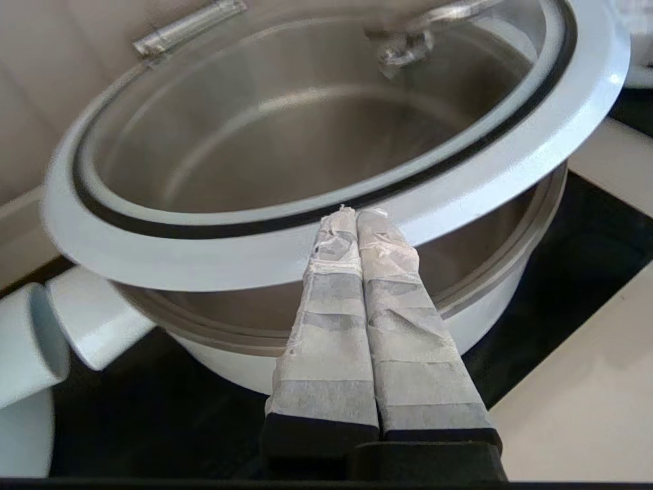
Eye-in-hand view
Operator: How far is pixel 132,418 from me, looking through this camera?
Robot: 0.312 m
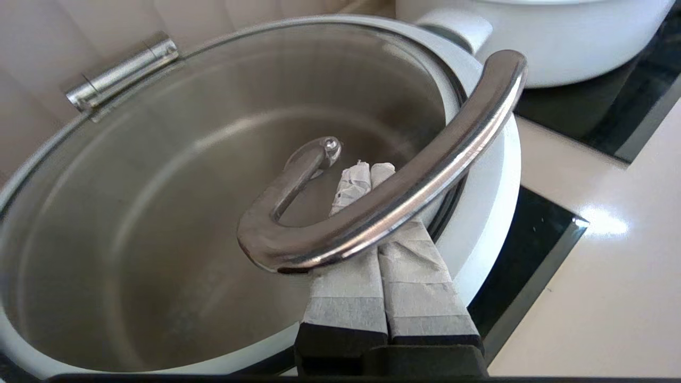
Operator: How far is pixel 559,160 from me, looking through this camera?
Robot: 0.343 m
